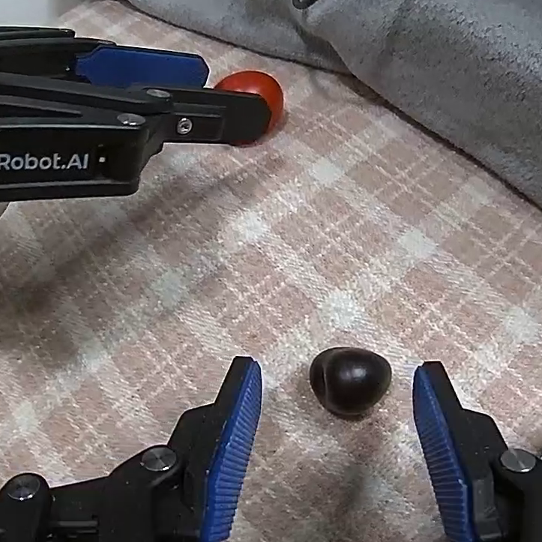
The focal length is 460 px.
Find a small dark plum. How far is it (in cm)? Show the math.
Pixel: (351, 380)
Edges: (311, 362), (381, 397)
Apparent span = √((381 - 311)² + (397 - 362)²) = 78 px
Physical span ≈ 2.3 cm
Depth = focal length × physical span / apparent span = 460 × 2.3 / 78 = 13.6 cm
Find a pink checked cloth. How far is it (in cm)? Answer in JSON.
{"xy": [254, 247], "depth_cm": 17.3}
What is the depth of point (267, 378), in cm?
14.9
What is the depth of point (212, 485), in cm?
7.2
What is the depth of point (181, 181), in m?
0.19
